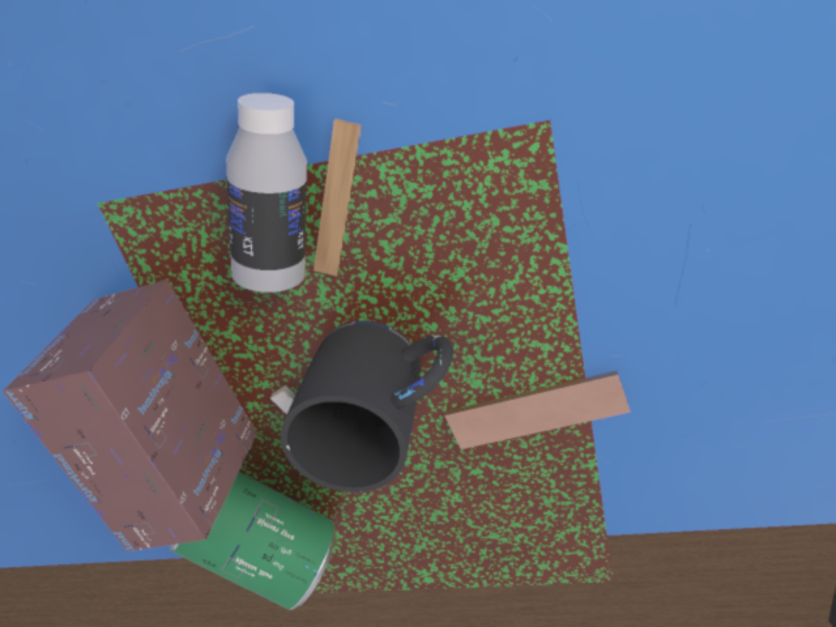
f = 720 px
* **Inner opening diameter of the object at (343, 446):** 2.8 in
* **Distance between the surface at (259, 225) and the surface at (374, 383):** 4.5 in
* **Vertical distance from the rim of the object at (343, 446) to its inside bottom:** 3.1 in
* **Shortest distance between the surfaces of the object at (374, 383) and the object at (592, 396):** 1.1 in
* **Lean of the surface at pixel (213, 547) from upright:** 72°
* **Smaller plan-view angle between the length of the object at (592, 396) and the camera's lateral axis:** 23°
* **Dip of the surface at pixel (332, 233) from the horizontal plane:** 0°
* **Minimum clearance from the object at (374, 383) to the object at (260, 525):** 3.9 in
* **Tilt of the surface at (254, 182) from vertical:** 89°
